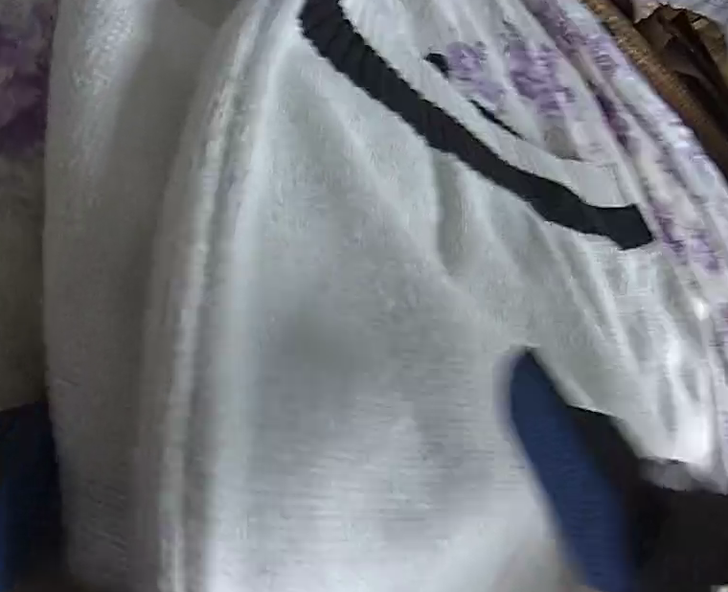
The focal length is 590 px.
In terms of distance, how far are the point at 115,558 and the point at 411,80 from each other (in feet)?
0.611

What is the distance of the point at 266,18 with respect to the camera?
129mm

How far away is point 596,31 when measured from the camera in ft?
1.243

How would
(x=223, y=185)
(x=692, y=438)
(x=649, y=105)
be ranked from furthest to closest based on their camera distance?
(x=649, y=105), (x=692, y=438), (x=223, y=185)

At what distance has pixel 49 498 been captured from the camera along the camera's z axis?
0.081 metres

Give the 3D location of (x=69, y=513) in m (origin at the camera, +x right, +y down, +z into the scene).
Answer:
(-0.046, 0.037, 0.082)

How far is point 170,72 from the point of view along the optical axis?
116mm

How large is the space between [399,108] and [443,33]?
0.371 ft

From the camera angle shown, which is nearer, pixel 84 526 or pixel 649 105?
pixel 84 526

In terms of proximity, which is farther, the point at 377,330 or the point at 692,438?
the point at 692,438

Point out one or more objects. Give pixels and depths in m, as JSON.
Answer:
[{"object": "white knit garment", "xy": [359, 322], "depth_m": 0.122}]

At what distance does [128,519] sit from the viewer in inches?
3.14

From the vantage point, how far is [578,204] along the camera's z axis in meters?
0.270

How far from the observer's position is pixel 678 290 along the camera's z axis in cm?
31.4

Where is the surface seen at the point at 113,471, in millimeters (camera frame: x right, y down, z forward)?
(-38, 29, 84)

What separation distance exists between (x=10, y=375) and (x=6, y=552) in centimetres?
3.6

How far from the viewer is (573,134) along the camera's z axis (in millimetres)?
338

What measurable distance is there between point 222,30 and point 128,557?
114 millimetres
